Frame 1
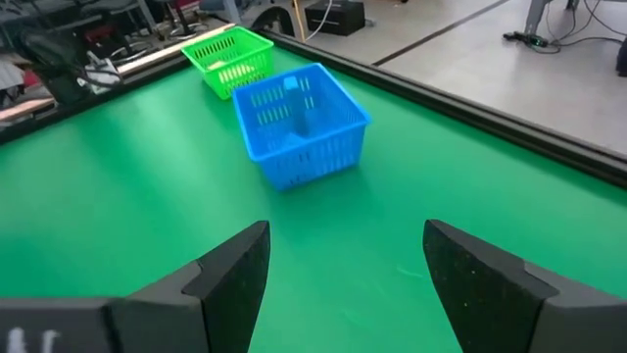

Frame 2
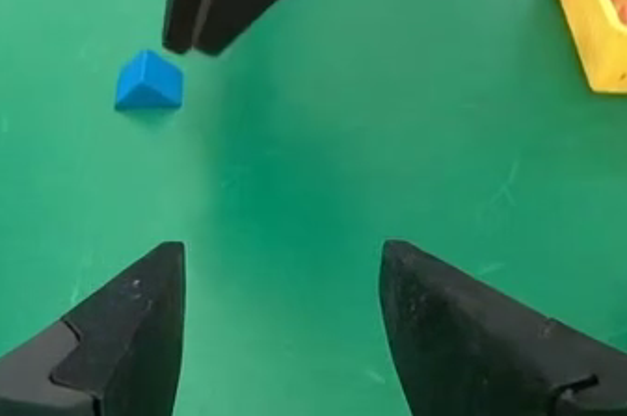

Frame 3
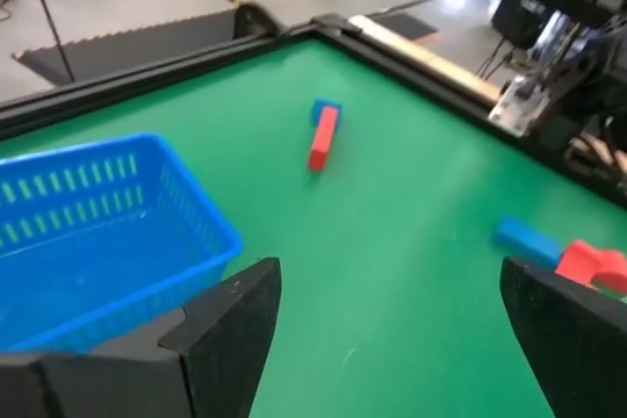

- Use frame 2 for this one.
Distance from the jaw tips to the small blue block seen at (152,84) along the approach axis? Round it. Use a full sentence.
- The approach depth from the fingertips to the small blue block seen at (152,84) is about 25 cm.
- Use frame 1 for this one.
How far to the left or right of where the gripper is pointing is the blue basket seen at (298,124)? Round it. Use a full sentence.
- Lining my fingers up with the blue basket seen at (298,124) takes a sideways move of 3 cm left.
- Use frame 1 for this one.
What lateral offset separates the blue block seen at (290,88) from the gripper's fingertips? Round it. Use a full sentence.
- I need to move sideways to line up with the blue block seen at (290,88), and the move is 4 cm left.
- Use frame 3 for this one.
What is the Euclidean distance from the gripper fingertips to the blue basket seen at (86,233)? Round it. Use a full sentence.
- Measured at the fingertips, my distance to the blue basket seen at (86,233) is 22 cm.
